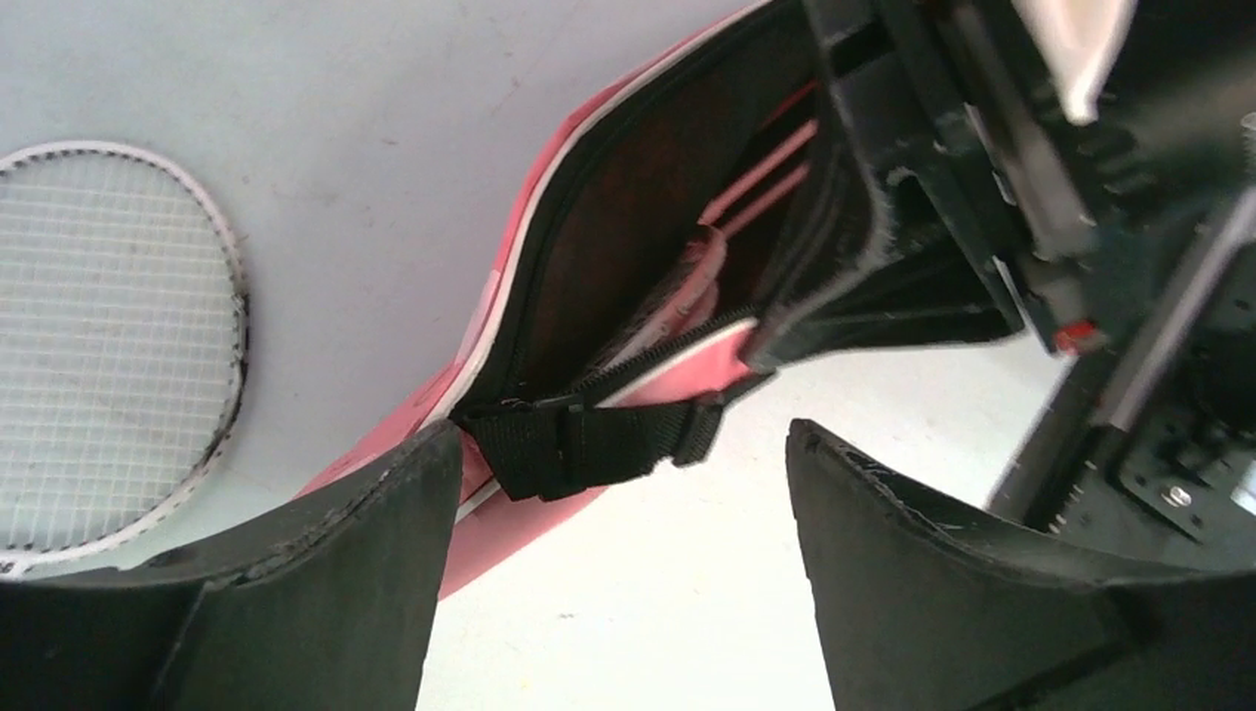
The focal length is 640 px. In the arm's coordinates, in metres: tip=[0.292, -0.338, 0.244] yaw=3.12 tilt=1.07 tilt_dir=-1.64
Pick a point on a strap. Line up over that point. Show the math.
Strap: at (565, 448)
Where the gripper would land: (619, 439)
Gap right in the picture ≈ -0.014 m
Gap up in the picture ≈ -0.002 m
Picture right, in the arm's axes = (cos(yaw), sin(yaw)) = (cos(3.12), sin(3.12)) = (-1.000, 0.022)
Picture up, in the arm's axes = (-sin(yaw), cos(yaw)) = (-0.022, -1.000)
Move = gap right × picture right + gap up × picture up = -0.014 × (-1.000, 0.022) + (-0.002) × (-0.022, -1.000) = (0.014, 0.002) m
Target = tip + move = (0.292, -0.338) + (0.014, 0.002) = (0.306, -0.336) m
Length of the move = √(0.014² + 0.002²) = 0.014 m
Lined up already (within 0.02 m)? 0.014 < 0.02, so yes
